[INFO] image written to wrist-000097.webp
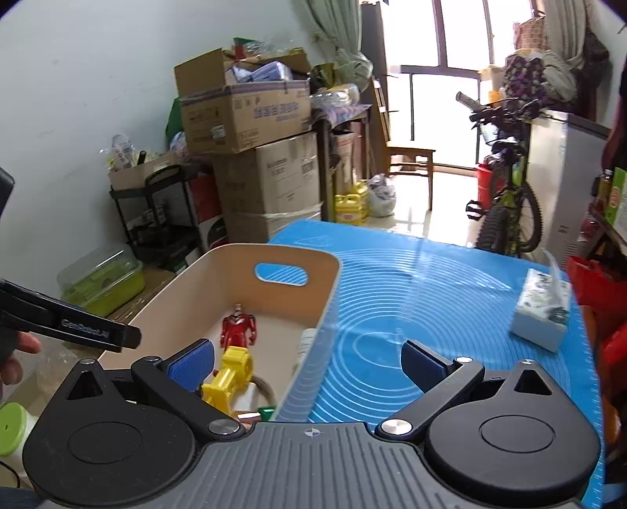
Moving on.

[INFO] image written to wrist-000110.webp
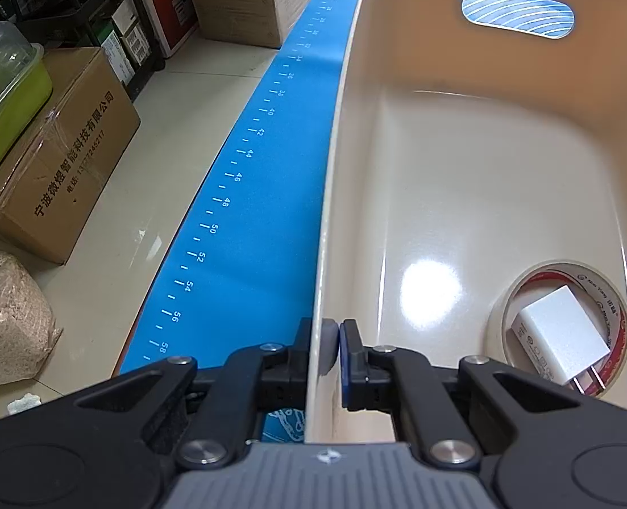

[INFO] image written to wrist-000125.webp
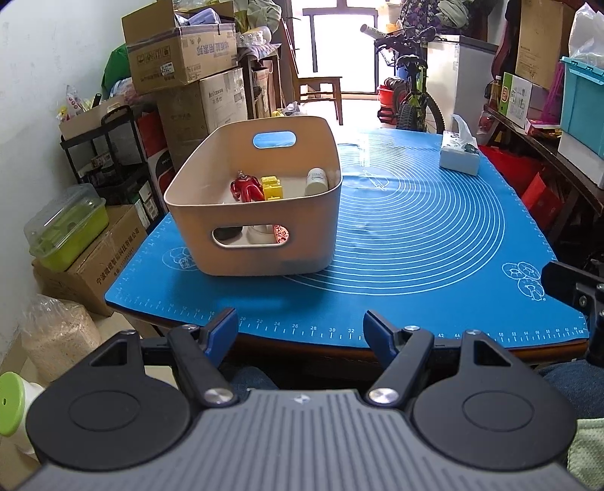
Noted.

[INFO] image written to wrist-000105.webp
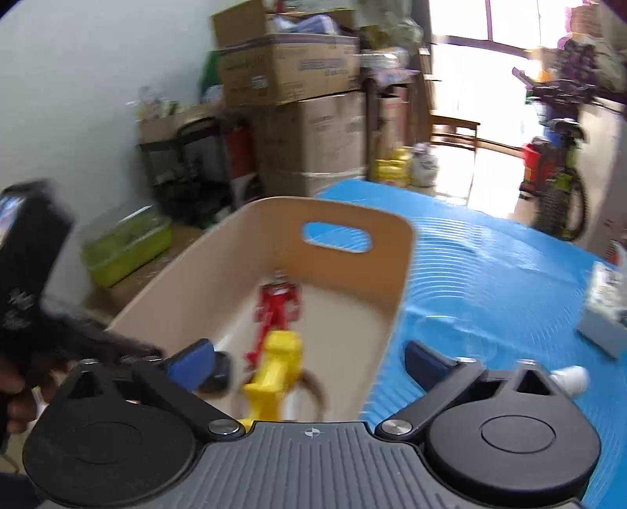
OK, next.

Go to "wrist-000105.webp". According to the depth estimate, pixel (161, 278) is 0.24m from the camera.
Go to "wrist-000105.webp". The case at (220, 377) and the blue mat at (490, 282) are 0.37m apart.
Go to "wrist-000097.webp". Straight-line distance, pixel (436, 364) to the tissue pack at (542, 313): 0.36m.
